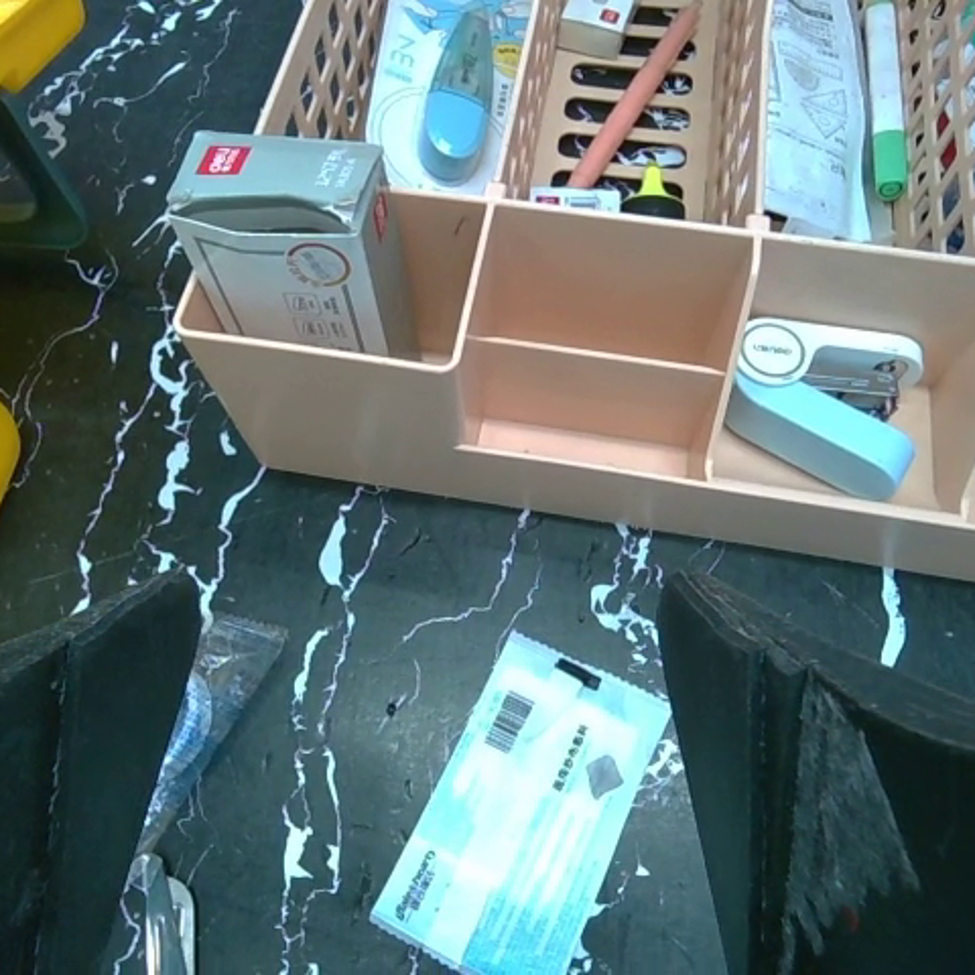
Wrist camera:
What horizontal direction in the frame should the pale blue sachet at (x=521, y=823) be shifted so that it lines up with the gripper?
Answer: Left.
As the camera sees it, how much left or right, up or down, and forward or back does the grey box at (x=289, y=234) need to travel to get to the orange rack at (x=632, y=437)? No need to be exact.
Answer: Right 11 centimeters, then down 5 centimeters, then forward 8 centimeters.
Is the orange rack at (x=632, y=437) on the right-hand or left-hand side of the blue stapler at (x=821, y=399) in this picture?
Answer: Left.
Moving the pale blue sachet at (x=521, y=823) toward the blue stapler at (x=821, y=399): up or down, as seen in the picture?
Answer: Up.
